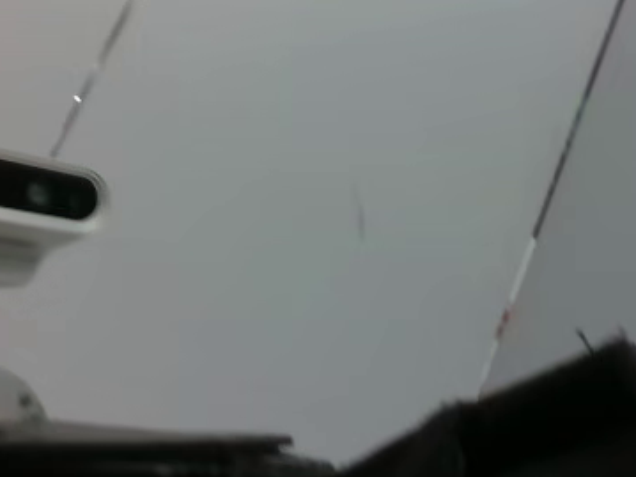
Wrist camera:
Prompt: The surface at (479, 18) and the surface at (29, 70): which is further from the camera?
Response: The surface at (479, 18) is more distant.

Prompt: What is the distance between the camera and the surface at (635, 263)? No need to be exact.
Response: Maybe 73 cm.

Prompt: Range to the surface at (287, 78)? No need to be exact.
Response: Approximately 76 cm.

Prompt: Let me know whether the surface at (415, 396) is farther from the camera than 60 cm. Answer yes or no.
Response: yes

Prompt: Please report the distance between the lens and the surface at (114, 153). No need to be exact.
Response: It's about 72 cm away.

